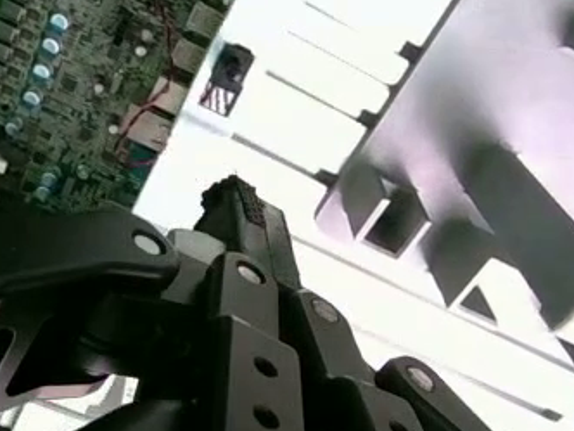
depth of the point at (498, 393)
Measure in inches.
Measured from the camera, the point at (498, 393) is 19.0 in away.
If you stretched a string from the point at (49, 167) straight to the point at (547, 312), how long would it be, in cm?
From the point at (49, 167) to the point at (547, 312) it is 25.0 cm.
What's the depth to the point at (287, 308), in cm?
Seen from the camera, the point at (287, 308) lies at a depth of 13.0 cm.
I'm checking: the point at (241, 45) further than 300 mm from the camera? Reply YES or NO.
NO
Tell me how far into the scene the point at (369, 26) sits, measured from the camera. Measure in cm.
The distance from the camera to the point at (369, 26) is 36.1 cm.
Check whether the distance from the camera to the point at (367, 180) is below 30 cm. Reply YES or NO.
NO
